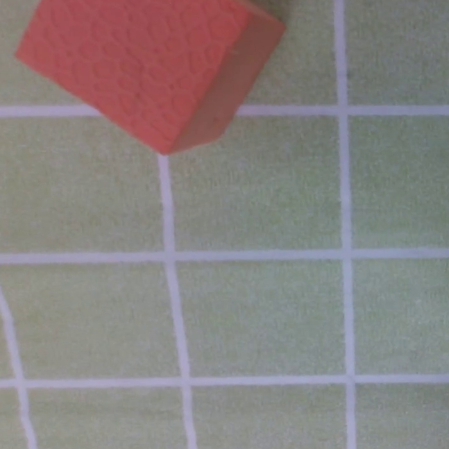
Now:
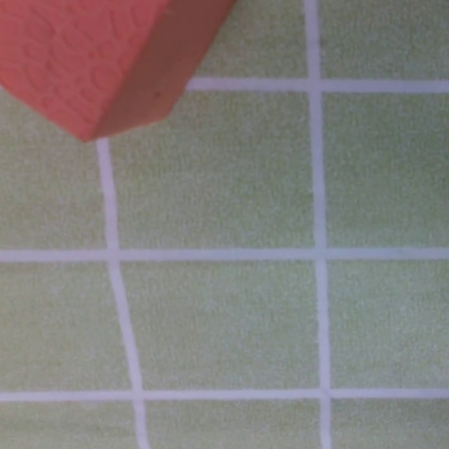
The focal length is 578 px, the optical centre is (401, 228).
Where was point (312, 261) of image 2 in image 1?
[339, 260]
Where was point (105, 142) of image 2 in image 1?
[166, 159]
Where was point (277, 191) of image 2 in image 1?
[310, 200]
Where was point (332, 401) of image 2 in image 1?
[356, 385]
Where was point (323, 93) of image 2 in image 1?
[350, 116]
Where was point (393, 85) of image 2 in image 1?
[408, 109]
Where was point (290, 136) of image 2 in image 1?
[322, 153]
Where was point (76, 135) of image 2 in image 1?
[157, 150]
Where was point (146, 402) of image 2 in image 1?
[193, 388]
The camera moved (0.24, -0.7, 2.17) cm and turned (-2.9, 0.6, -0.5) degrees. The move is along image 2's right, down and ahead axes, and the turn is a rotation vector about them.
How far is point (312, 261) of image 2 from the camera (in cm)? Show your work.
Match in image 1: (339, 260)
Lens distortion: small
Corrected for the turn = (339, 260) rotated by (2.9, -0.6, 0.5) degrees = (333, 230)
Parallax in y = 230 − 261 = -31 px
Pixels from centre = 230 − 228 = 2 px
Depth = (focal length × move down − pixels from centre × move ahead) / parallax = (578 × (-0.7) − 2 × 2.17) / (-31) = (-404.6 − 4.34) / (-31) = -408.94 / (-31) = 13.2 cm
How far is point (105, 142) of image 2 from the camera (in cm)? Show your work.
Match in image 1: (166, 159)
Lens distortion: small
Corrected for the turn = (166, 159) rotated by (2.9, -0.6, 0.5) degrees = (158, 127)
Parallax in x = 158 − 105 = 53 px
Pixels from centre = 158 − 401 = -243 px
Depth = (focal length × move right − pixels from centre × move ahead) / parallax = (578 × 0.24 − (-243) × 2.17) / 53 = (138.72 − (-527.31)) / 53 = 666.03 / 53 = 12.6 cm
